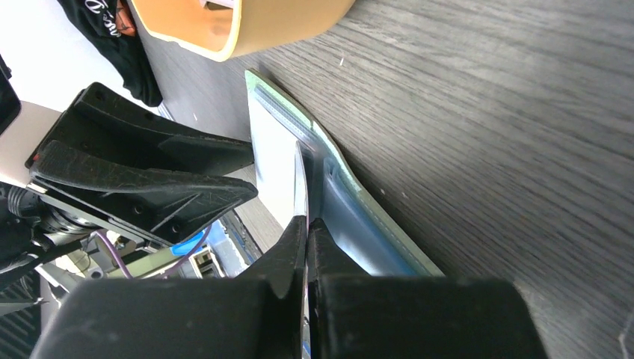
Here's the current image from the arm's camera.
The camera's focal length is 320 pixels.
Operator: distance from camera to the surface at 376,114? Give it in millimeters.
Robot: 112 millimeters
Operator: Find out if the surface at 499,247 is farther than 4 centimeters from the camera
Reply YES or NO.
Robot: YES
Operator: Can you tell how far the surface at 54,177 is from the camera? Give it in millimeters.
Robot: 174 millimeters
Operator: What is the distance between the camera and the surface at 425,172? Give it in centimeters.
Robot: 10.3 centimeters
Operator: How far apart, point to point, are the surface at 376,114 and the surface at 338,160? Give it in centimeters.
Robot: 3.0 centimeters
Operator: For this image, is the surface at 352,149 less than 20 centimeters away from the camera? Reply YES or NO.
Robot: YES
